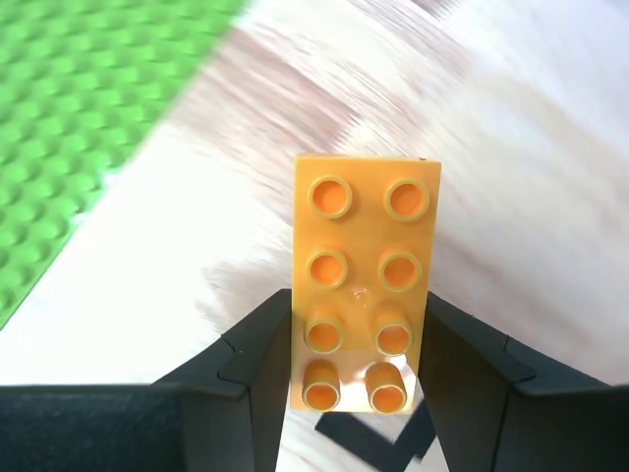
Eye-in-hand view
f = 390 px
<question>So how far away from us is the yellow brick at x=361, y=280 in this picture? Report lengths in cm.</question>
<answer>9 centimetres</answer>
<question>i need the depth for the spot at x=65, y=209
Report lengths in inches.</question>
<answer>9 inches</answer>
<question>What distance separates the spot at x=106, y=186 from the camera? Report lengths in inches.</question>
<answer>9 inches</answer>
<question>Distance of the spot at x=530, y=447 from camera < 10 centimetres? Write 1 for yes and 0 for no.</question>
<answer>1</answer>
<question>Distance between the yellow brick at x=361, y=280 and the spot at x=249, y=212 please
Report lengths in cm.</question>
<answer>15 centimetres</answer>
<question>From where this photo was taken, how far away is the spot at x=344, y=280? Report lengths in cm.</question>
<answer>9 centimetres</answer>
